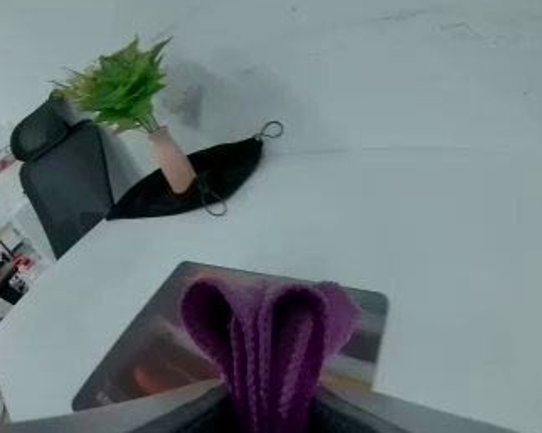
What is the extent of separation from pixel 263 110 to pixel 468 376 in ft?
1.635

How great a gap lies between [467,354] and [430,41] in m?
0.393

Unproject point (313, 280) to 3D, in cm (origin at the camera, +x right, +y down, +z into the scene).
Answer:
(4.0, 5.9, 22.7)

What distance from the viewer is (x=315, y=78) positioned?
0.405 m

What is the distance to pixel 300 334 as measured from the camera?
8.6cm

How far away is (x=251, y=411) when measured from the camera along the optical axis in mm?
72

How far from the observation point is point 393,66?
0.341m

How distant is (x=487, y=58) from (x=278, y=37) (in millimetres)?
318

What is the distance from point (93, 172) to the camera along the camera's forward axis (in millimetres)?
736

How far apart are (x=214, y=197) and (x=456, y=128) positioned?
407mm

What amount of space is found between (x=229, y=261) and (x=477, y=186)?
0.323 metres

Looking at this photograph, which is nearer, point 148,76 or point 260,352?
point 260,352

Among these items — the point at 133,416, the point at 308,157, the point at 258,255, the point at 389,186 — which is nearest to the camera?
the point at 133,416

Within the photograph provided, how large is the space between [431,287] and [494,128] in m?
0.318

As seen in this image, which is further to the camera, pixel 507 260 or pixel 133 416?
pixel 507 260

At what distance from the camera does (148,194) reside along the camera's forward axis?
1.764ft

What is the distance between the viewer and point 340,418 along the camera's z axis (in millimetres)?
64

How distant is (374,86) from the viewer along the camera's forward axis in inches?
14.64

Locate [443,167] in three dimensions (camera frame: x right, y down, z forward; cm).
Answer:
(24.6, -7.6, 32.4)

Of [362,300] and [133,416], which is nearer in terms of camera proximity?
[133,416]

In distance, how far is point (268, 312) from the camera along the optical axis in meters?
0.087

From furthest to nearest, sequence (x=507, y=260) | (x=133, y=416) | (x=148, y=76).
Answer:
1. (x=148, y=76)
2. (x=507, y=260)
3. (x=133, y=416)

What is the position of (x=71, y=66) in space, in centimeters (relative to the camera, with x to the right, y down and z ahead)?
(-59.4, -46.7, 61.5)
